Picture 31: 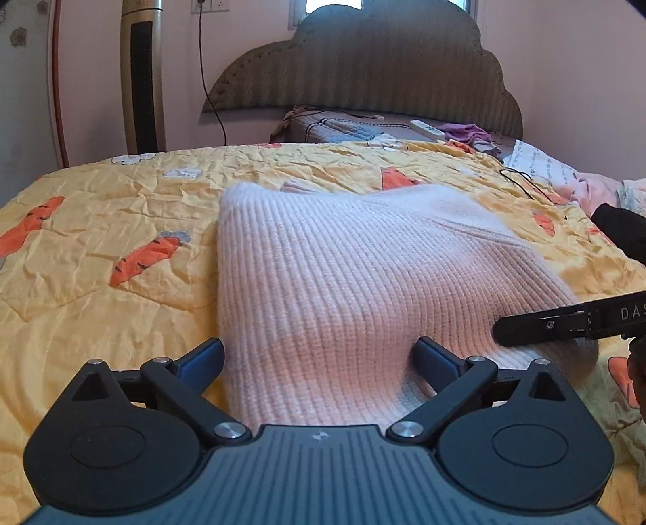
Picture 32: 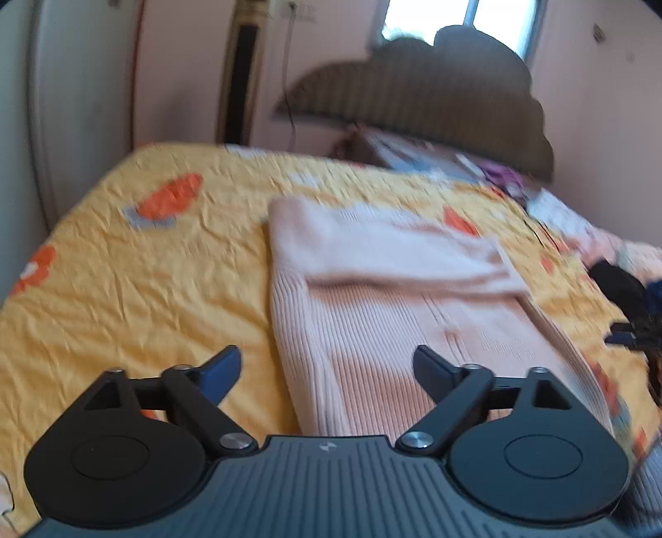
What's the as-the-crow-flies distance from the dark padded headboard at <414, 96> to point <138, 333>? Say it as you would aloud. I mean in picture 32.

one hundred sixty-one centimetres

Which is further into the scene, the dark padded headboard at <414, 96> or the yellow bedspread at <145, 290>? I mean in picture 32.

the dark padded headboard

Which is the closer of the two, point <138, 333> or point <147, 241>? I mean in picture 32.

point <138, 333>

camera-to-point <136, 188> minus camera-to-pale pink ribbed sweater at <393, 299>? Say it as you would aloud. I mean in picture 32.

eight centimetres

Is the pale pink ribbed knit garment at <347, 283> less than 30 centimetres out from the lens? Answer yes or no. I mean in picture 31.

yes

